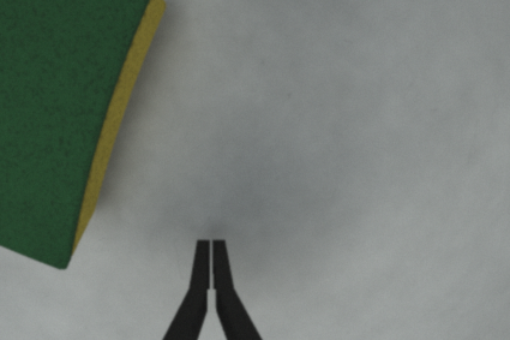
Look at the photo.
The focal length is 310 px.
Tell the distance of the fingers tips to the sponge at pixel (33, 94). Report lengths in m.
0.091
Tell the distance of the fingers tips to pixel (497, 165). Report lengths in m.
0.179
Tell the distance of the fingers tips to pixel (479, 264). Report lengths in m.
0.214
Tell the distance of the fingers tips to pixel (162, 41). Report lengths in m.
0.086
